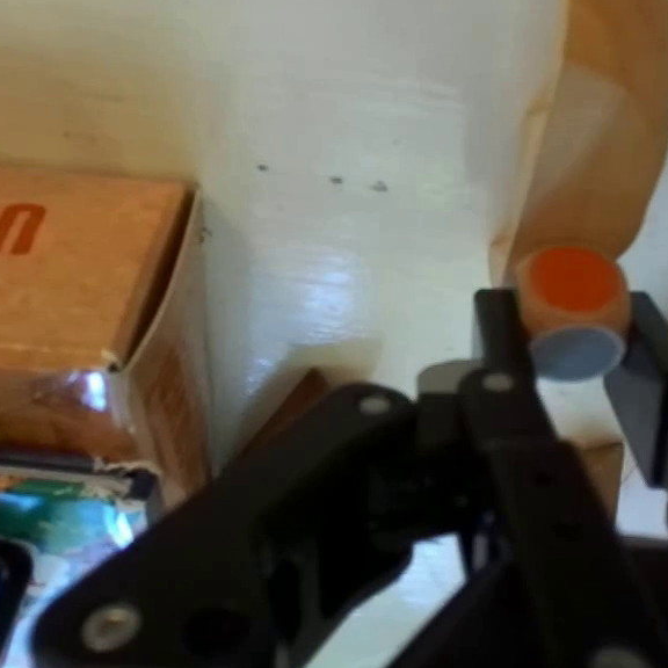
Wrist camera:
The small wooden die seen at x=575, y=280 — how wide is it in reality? That'd be about 0.8 inches.
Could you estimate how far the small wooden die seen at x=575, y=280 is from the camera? I'd estimate 6.0 inches.
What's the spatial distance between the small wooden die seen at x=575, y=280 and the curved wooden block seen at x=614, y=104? Somewhere around 1.2 inches.
